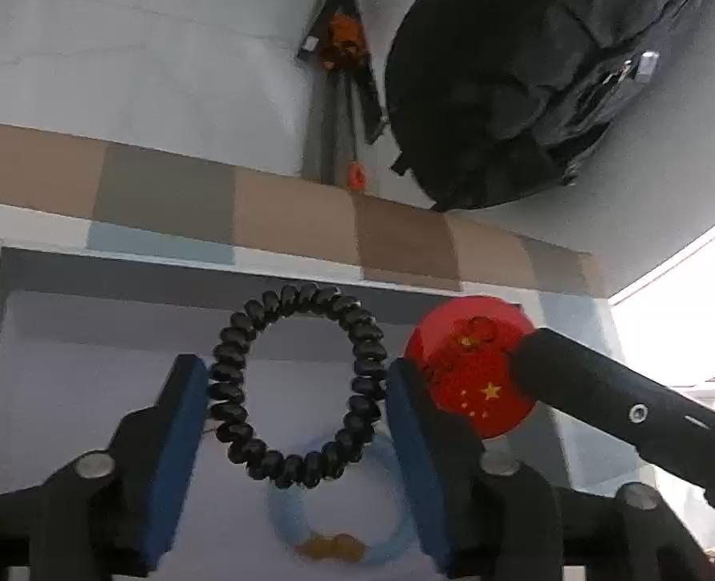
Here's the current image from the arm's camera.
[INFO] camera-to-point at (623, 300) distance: 0.454 m
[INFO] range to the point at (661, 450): 0.098 m
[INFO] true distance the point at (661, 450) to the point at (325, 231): 0.177 m
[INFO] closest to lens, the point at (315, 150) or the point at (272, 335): the point at (272, 335)
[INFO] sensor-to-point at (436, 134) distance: 0.484 m
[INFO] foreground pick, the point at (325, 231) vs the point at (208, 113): the point at (325, 231)
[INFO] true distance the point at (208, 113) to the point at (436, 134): 0.488 m
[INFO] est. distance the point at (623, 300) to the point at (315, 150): 0.593 m
